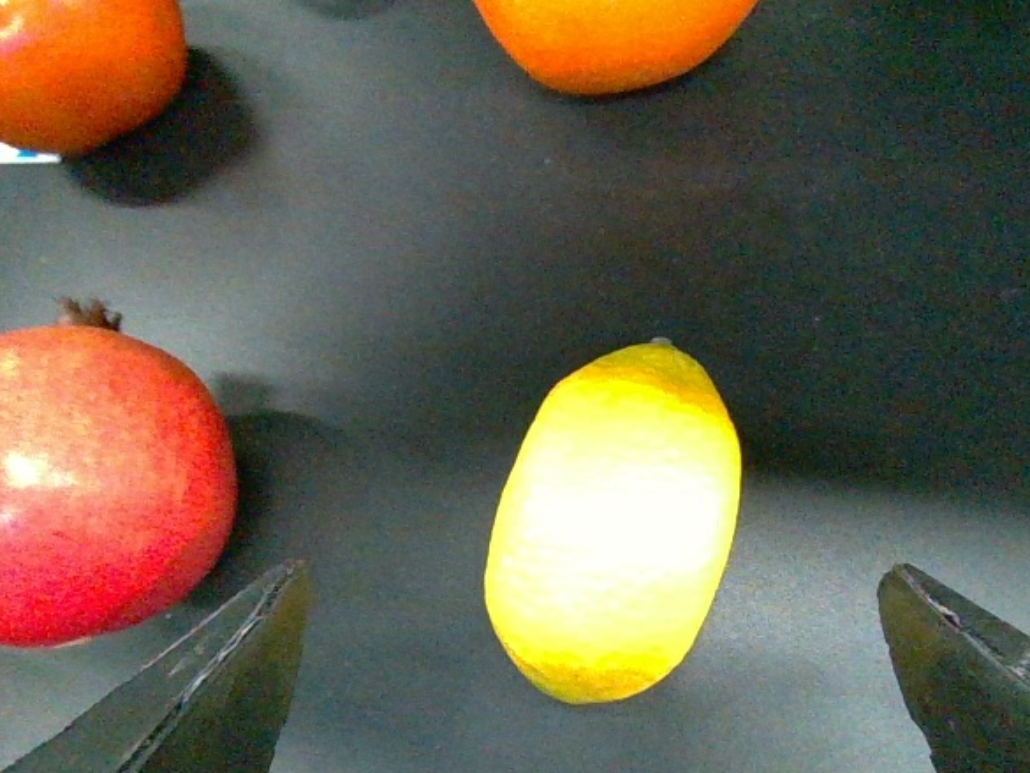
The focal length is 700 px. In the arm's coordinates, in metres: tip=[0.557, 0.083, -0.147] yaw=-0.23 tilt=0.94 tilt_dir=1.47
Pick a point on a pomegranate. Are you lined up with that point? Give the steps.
Pomegranate: at (81, 485)
Going straight down, the gripper lands at: (601, 623)
Error right in the picture ≈ -0.108 m
Error up in the picture ≈ 0.027 m
Picture right, in the arm's axes = (cos(yaw), sin(yaw)) = (cos(-0.23), sin(-0.23)) = (0.974, -0.228)
Picture up, in the arm's axes = (-sin(yaw), cos(yaw)) = (0.228, 0.974)
Move = error right · picture right + error up · picture up = -0.108 · (0.974, -0.228) + 0.027 · (0.228, 0.974) = (-0.099, 0.051) m
Goal = tip + move = (0.557, 0.083) + (-0.099, 0.051) = (0.458, 0.134) m
Length of the move = √((-0.099)² + 0.051²) = 0.111 m
Lined up (within 0.02 m)? 0.111 ≥ 0.02, so no
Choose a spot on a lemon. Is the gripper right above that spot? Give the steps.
Lemon: at (615, 522)
Going straight down, the gripper lands at: (601, 623)
Error right in the picture ≈ 0.003 m
Error up in the picture ≈ 0.017 m
Picture right, in the arm's axes = (cos(yaw), sin(yaw)) = (cos(-0.23), sin(-0.23)) = (0.974, -0.228)
Picture up, in the arm's axes = (-sin(yaw), cos(yaw)) = (0.228, 0.974)
Move = error right · picture right + error up · picture up = 0.003 · (0.974, -0.228) + 0.017 · (0.228, 0.974) = (0.007, 0.016) m
Goal = tip + move = (0.557, 0.083) + (0.007, 0.016) = (0.564, 0.099) m
Length of the move = √(0.007² + 0.016²) = 0.017 m
Lined up (within 0.02 m)? 0.017 < 0.02, so yes
